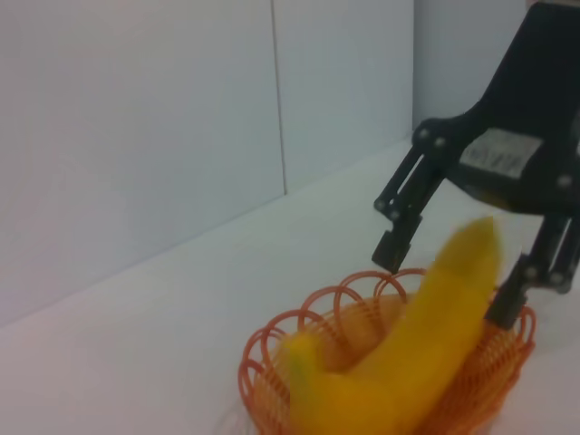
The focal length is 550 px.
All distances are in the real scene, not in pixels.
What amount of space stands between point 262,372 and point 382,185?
0.45 metres

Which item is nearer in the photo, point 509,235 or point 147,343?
point 147,343

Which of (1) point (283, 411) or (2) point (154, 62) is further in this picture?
(2) point (154, 62)

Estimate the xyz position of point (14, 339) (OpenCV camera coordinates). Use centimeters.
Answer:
(-19.1, 8.5, 39.7)

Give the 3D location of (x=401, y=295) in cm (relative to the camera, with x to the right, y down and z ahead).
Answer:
(7.4, 4.8, 35.0)

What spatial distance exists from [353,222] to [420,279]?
14.2 cm

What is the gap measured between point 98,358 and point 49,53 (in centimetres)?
22.2

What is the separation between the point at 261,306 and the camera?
0.42 meters

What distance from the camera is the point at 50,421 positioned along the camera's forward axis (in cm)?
31.1

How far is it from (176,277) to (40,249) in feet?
0.36

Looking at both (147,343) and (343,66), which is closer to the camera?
(147,343)

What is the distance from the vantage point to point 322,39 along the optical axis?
0.68m

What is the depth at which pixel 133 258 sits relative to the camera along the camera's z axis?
0.51 meters

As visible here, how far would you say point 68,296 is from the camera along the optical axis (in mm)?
456

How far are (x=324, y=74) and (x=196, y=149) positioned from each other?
24.0 cm

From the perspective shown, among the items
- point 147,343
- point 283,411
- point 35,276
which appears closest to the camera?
point 283,411

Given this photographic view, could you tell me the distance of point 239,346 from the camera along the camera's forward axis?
0.37 m

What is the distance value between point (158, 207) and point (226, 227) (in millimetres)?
90

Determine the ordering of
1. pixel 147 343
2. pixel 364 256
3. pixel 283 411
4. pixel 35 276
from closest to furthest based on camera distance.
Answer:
pixel 283 411 < pixel 147 343 < pixel 35 276 < pixel 364 256

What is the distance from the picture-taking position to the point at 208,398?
0.32 m

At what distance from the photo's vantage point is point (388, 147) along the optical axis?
88.6cm

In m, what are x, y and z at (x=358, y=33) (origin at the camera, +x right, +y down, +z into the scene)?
(0.100, -0.253, 0.749)

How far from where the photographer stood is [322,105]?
27.91 inches
